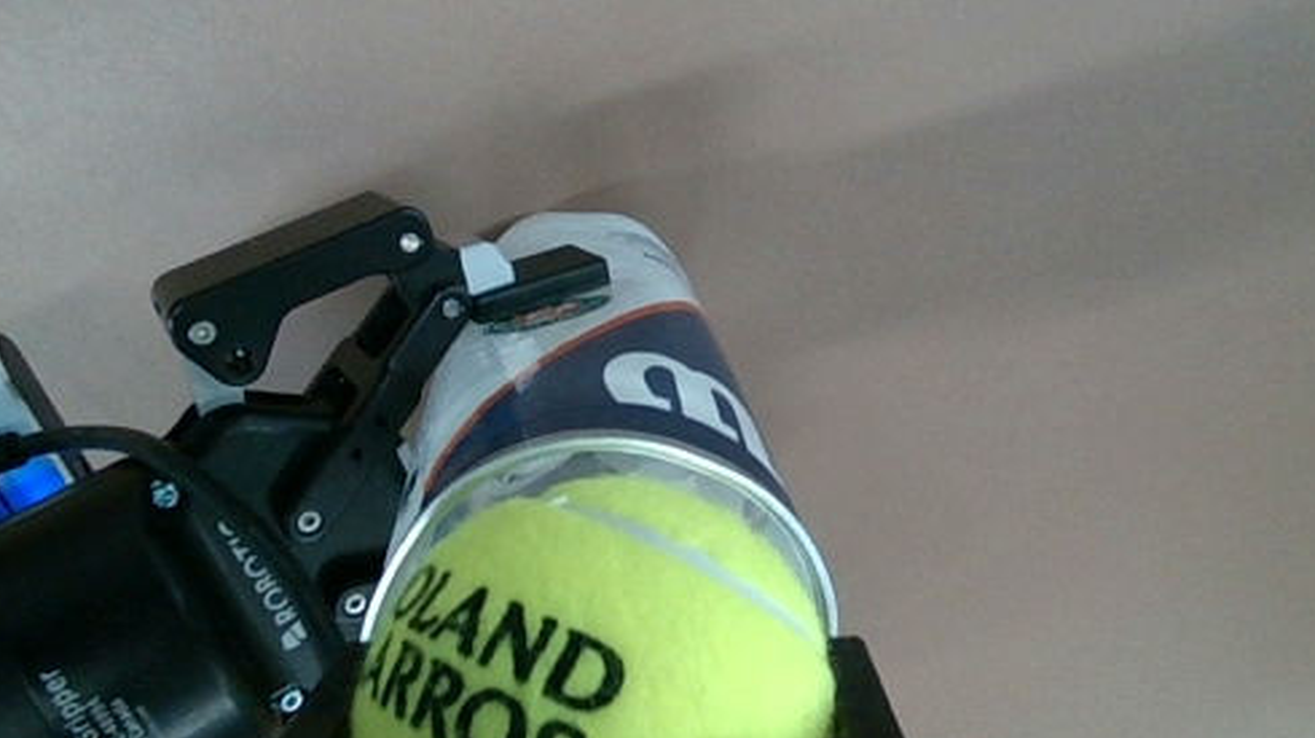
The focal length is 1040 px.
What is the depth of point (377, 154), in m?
0.355
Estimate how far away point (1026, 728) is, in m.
0.428
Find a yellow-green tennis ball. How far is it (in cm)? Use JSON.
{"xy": [591, 728], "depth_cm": 11.4}
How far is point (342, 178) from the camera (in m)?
0.358
